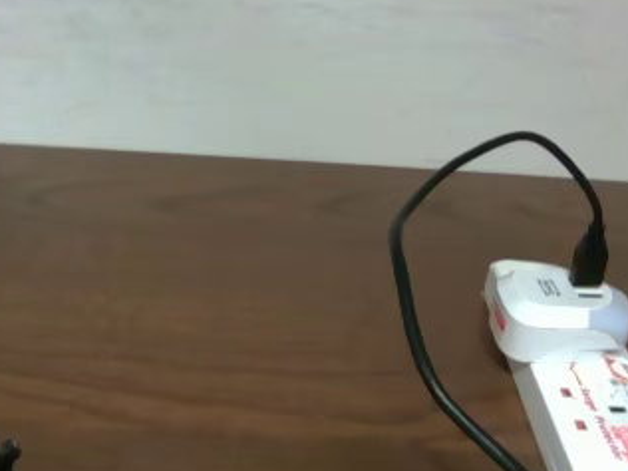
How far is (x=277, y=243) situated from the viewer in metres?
0.483

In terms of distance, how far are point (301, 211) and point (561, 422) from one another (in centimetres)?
28.2

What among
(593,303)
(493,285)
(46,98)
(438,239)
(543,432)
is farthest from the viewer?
(46,98)

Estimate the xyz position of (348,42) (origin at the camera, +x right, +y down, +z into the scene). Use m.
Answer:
(0.031, -0.169, 0.575)

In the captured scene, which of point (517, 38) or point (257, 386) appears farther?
point (517, 38)

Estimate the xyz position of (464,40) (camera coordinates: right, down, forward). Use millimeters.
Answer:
(132, -170, 570)

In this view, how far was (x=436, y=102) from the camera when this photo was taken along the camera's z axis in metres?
0.598

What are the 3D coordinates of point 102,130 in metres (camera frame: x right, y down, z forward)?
(-0.202, -0.100, 0.620)

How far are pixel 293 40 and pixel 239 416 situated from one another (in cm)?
36.3

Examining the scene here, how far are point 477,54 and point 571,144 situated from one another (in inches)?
5.05

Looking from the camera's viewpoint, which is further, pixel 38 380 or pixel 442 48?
pixel 442 48

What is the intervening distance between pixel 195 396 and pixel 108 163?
12.83 inches

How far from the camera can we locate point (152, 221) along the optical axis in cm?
50.6

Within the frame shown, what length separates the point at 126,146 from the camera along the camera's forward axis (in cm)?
62.7

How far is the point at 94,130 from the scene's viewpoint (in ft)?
2.032

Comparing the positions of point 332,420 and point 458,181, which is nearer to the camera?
point 332,420

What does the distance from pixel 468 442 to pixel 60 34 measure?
1.594 feet

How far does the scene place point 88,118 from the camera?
24.17 inches

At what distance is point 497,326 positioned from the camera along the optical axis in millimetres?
356

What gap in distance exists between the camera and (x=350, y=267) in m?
0.459

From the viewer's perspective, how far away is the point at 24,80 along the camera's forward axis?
59.7 centimetres

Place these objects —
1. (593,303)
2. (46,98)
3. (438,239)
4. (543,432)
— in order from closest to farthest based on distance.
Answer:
(543,432), (593,303), (438,239), (46,98)

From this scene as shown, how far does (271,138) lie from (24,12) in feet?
0.785
